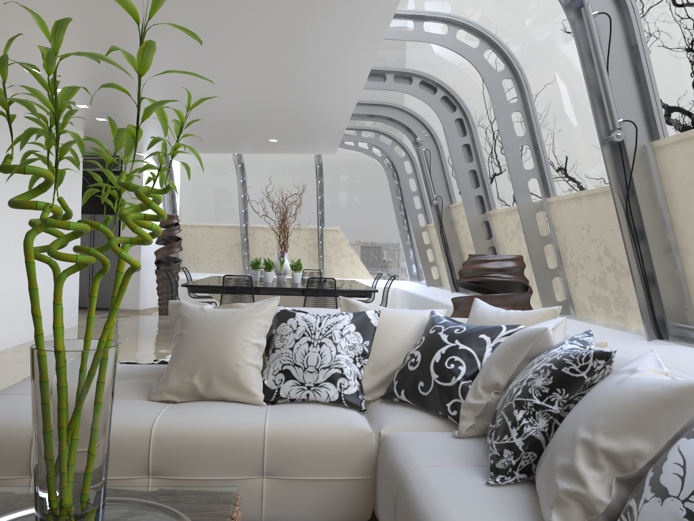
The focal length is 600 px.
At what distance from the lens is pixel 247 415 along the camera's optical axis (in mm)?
2599

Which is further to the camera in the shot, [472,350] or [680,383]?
[472,350]

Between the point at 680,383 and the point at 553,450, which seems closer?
the point at 680,383

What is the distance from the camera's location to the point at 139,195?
135cm

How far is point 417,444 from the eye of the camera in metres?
2.27

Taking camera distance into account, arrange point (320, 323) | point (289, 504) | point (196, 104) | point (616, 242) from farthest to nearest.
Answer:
point (616, 242), point (320, 323), point (289, 504), point (196, 104)

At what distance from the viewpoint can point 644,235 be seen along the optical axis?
3.70m

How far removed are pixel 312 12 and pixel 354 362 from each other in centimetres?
265

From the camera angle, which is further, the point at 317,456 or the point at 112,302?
the point at 317,456

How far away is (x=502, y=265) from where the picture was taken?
4.33 metres

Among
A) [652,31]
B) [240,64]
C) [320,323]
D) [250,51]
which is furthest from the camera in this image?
[240,64]

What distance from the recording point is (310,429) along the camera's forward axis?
251 centimetres

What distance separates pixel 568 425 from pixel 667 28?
8.69 feet

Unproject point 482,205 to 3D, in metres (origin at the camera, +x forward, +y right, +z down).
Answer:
(6.84, 1.54, -0.63)

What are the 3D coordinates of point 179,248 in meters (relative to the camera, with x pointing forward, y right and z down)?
(10.83, -3.02, -0.21)

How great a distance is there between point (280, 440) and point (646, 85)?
115 inches

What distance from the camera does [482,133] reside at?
6.48 m

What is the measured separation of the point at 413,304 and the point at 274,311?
6.79 metres

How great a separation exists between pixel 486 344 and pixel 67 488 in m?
1.83

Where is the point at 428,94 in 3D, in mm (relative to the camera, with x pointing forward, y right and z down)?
(6687, 909, -1844)

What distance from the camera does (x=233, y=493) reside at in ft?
6.21

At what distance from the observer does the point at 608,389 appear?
5.32 ft

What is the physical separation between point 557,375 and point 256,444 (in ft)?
4.09
